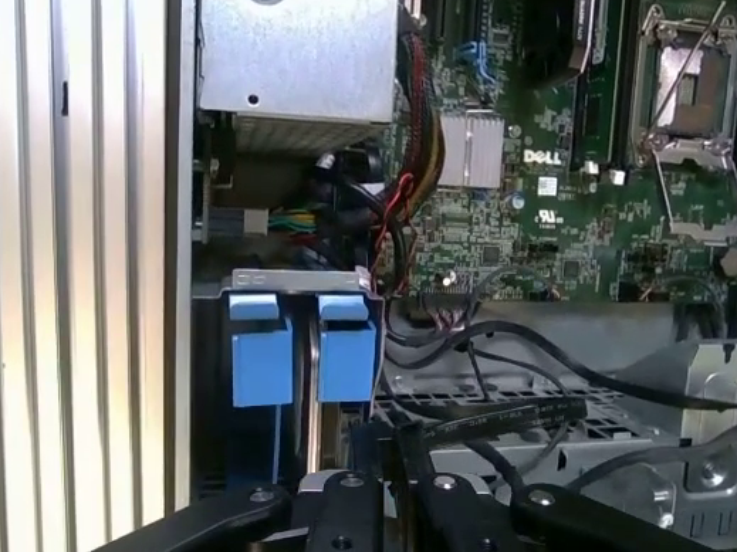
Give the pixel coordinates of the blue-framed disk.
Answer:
(263, 369)

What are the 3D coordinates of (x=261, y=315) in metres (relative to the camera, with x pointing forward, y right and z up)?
(0.187, -0.036, -0.013)

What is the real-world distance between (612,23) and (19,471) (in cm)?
44.3

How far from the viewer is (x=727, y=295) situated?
1.343ft

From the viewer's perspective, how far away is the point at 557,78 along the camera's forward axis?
30.2 centimetres

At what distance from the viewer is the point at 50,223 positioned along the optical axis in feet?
1.024

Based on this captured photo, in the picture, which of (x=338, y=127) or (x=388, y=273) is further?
(x=388, y=273)

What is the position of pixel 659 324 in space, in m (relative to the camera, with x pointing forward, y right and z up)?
(0.415, 0.210, -0.035)

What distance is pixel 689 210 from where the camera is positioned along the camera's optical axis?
39.6cm

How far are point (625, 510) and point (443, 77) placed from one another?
0.250 m

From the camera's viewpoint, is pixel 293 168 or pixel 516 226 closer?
pixel 293 168

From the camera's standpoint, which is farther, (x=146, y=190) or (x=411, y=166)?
(x=146, y=190)

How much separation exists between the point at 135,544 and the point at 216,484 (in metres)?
0.205

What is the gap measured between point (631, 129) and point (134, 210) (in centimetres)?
31.9

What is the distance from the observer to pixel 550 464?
29.7 centimetres

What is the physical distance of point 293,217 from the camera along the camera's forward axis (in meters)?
0.264

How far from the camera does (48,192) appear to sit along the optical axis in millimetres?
310

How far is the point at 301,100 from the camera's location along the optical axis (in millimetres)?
178
